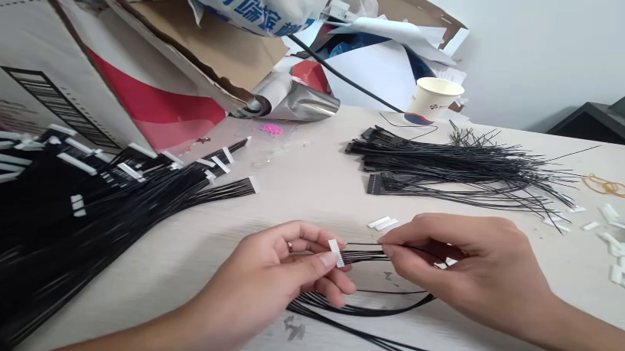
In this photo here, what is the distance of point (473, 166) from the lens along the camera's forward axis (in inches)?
13.41

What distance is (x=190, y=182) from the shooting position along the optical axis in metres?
0.263

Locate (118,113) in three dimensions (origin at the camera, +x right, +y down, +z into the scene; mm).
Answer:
(-173, -73, 236)

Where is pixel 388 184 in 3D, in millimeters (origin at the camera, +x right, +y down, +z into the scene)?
(95, 16, 304)

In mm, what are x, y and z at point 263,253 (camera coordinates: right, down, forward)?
(-32, 70, 161)

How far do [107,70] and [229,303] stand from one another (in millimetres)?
242

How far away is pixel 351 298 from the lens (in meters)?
0.194

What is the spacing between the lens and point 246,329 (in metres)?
0.125

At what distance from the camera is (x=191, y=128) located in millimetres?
317

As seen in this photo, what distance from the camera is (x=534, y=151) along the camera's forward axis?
0.372 m

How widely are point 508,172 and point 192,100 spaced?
0.422 metres

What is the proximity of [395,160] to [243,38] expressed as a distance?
0.269 metres

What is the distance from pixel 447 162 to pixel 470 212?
0.100 metres

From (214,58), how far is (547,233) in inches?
17.42

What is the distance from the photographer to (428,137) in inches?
16.28

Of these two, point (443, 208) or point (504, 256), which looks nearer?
point (504, 256)

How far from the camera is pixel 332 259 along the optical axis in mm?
180

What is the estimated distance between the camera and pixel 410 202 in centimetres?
28.7

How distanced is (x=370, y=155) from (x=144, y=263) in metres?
0.298
